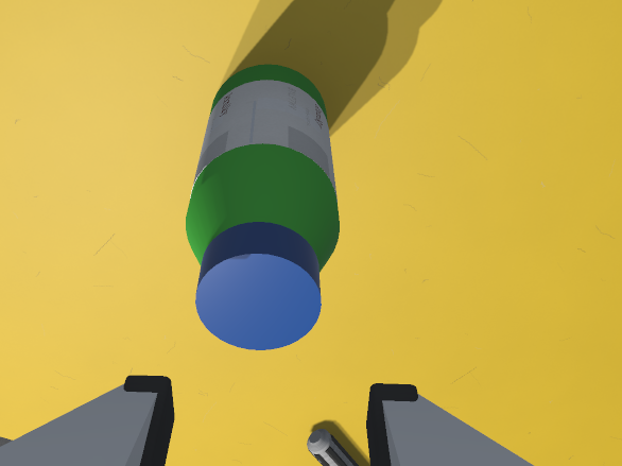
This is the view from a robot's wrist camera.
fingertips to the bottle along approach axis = 0.05 meters
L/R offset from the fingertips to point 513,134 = right 0.08 meters
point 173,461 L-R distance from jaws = left 0.06 meters
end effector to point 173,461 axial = 0.14 meters
